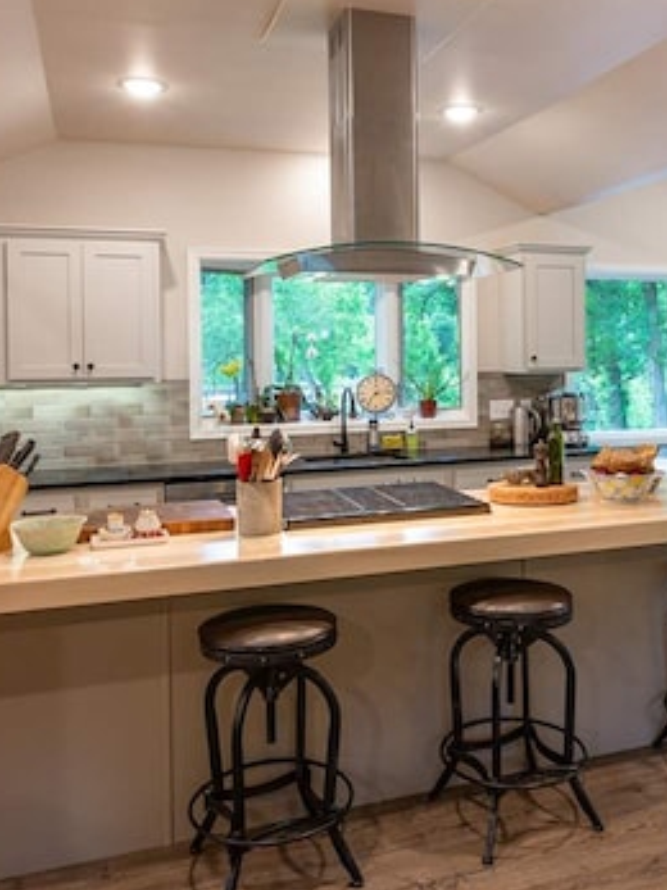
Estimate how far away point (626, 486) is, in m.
2.996
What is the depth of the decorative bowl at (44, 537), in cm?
229.5
